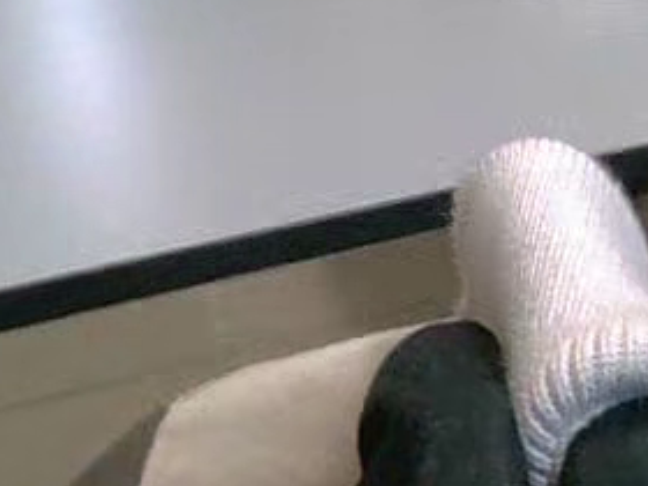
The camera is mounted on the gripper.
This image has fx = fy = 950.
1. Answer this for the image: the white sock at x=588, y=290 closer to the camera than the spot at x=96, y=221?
yes
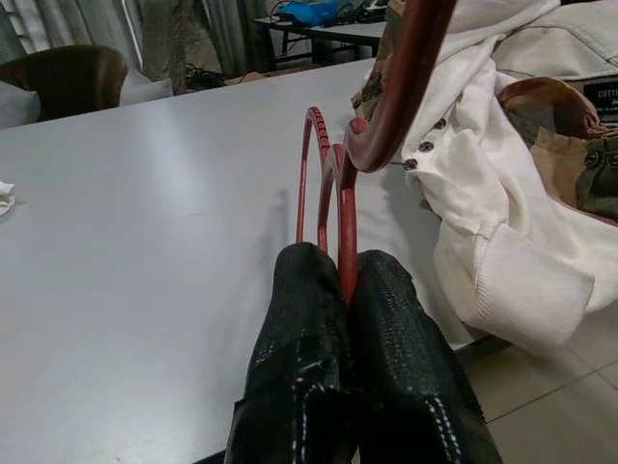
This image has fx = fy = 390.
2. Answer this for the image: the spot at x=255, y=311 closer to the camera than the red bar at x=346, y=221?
no
